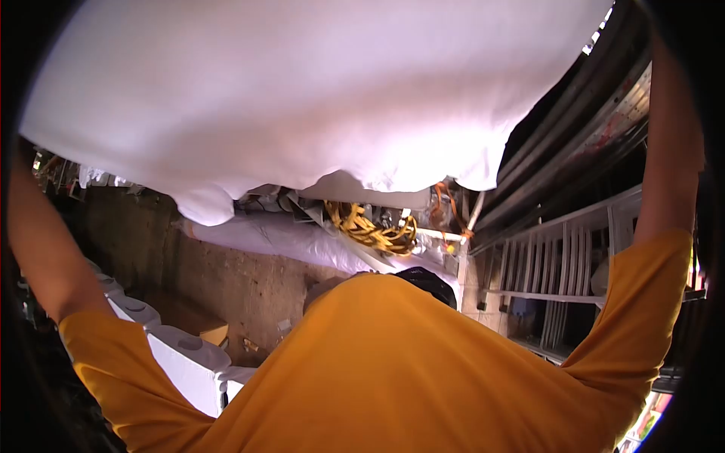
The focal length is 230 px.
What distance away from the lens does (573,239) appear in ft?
2.44

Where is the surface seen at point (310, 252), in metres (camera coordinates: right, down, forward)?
(-0.283, 0.149, 1.267)

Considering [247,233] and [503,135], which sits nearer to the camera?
[503,135]

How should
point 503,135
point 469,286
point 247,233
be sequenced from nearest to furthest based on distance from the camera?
point 503,135
point 247,233
point 469,286

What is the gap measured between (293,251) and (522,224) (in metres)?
1.43

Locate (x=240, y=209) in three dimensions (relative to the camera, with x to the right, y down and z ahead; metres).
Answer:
(-0.740, -0.099, 1.274)

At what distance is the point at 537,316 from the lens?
143.0 cm

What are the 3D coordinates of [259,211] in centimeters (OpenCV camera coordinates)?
(-60.7, -8.4, 128.2)

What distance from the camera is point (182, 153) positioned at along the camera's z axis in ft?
0.83

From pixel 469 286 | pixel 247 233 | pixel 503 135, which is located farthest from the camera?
pixel 469 286

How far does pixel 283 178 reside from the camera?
452mm

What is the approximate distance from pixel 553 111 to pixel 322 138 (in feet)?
2.99

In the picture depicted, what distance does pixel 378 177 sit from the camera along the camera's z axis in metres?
0.47

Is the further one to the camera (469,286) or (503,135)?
(469,286)

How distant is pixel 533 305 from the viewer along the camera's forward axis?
148.0cm

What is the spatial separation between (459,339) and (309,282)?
1.29 m

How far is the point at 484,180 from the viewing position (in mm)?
424

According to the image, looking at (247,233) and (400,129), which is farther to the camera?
(247,233)

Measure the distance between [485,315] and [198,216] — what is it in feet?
5.85

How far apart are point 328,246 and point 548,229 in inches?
51.40

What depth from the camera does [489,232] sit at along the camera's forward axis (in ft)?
4.87

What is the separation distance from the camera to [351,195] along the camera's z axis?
0.66 m

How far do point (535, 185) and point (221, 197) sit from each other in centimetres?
112.5
